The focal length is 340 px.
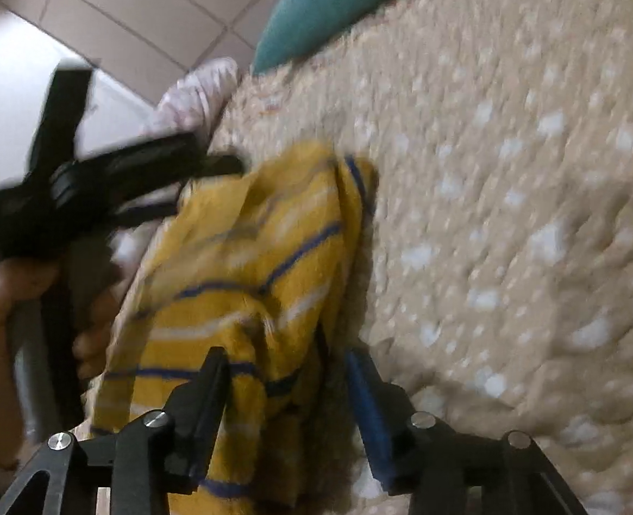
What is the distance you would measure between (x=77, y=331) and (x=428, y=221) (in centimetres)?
18.3

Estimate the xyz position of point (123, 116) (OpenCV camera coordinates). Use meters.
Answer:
(-1.284, -0.981, 1.851)

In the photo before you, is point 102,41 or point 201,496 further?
point 102,41

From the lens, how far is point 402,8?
0.370m

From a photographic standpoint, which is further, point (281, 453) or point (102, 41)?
point (102, 41)

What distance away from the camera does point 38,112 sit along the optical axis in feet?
4.480

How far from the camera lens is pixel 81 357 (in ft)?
0.449

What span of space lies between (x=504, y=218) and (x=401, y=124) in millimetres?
116

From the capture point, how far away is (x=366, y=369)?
10.2cm

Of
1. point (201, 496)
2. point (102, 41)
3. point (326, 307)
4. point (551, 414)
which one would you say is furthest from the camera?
point (102, 41)

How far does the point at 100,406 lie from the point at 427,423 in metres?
0.197

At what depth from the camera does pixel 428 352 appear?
11.2 cm

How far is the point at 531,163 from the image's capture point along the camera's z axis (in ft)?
0.382

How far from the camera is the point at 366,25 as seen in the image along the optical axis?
0.431 m

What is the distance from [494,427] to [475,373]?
0.065 feet

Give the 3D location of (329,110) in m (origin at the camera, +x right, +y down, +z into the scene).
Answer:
(0.015, -0.146, 0.311)

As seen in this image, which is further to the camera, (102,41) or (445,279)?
(102,41)

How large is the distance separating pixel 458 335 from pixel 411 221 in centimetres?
6.5

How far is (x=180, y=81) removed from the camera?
1.030 m

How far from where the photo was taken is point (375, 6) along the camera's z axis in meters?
0.457

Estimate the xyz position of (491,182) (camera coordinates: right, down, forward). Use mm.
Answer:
(77, -33, 129)

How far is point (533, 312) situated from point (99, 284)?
0.195 meters

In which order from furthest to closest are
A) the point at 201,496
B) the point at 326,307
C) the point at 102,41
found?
1. the point at 102,41
2. the point at 326,307
3. the point at 201,496
